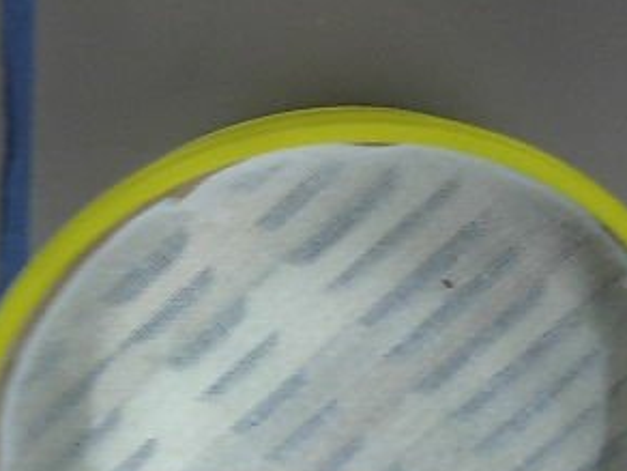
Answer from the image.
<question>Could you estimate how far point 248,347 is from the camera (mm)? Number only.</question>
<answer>295</answer>
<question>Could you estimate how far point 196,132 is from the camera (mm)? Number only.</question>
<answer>312</answer>
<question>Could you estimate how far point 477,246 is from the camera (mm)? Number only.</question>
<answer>288</answer>
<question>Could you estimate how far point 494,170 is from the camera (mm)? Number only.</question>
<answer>281</answer>
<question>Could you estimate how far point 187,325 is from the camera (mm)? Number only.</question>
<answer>293</answer>
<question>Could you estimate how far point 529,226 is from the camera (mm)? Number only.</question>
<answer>285</answer>
